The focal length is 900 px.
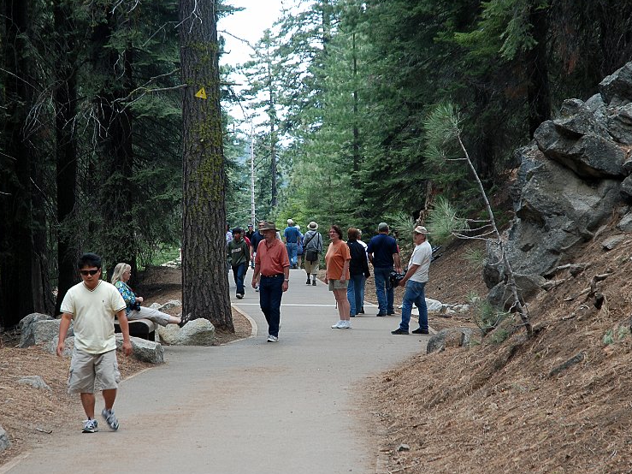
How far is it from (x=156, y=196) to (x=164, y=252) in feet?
53.1

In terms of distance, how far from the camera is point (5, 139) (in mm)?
23365

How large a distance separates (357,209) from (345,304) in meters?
16.9

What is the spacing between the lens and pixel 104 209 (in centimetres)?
2607

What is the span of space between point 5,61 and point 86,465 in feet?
59.8

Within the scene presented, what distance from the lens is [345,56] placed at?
46.0 m

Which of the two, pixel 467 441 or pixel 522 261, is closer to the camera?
pixel 467 441

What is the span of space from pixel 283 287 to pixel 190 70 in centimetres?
424

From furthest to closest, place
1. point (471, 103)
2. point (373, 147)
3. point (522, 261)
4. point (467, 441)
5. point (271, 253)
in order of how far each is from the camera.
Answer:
1. point (373, 147)
2. point (471, 103)
3. point (271, 253)
4. point (522, 261)
5. point (467, 441)

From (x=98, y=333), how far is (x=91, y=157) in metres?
19.3

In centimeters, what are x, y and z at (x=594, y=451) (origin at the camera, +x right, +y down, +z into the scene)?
(168, 129, 547)

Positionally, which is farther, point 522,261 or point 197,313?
point 197,313

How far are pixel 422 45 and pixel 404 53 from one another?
157cm

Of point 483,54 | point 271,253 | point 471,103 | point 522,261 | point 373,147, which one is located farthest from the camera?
point 373,147

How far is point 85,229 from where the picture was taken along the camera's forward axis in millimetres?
25180

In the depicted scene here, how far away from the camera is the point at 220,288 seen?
16.7 meters

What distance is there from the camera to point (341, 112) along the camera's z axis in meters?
41.6

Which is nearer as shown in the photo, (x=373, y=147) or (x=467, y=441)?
(x=467, y=441)

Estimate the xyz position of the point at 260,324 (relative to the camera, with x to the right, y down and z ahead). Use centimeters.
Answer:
(-119, 188, 1941)

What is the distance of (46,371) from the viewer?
1124cm

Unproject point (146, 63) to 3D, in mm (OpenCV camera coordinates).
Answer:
(-4891, -5002, 26007)

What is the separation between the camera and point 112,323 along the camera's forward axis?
29.6 ft

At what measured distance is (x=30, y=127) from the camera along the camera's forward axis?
75.7ft
